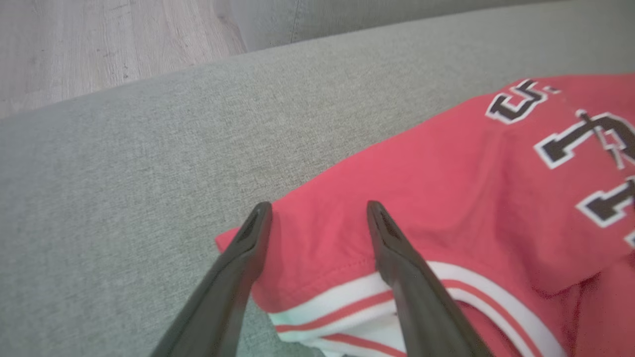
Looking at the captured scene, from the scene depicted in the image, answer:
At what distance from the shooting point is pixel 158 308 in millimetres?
115

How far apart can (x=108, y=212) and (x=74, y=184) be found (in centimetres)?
3.0

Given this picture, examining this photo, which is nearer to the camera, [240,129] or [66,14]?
[240,129]

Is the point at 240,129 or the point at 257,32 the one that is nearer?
the point at 240,129

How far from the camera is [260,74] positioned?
179 millimetres

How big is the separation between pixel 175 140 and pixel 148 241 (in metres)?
0.064

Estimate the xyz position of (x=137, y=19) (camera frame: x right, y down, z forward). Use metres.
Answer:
(-0.500, -0.472, 0.640)

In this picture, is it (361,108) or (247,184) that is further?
(361,108)

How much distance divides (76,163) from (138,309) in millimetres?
97

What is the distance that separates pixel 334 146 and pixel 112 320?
0.151 m

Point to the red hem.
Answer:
(317,248)

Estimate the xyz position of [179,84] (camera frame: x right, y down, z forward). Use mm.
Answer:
(-98, -74, 168)

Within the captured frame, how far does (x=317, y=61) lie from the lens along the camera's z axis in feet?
0.624

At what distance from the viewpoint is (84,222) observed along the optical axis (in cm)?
12.7

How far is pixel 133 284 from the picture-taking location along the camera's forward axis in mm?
118

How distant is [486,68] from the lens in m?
0.211

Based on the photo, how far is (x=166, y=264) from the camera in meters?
0.123

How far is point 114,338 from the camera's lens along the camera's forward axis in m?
0.109
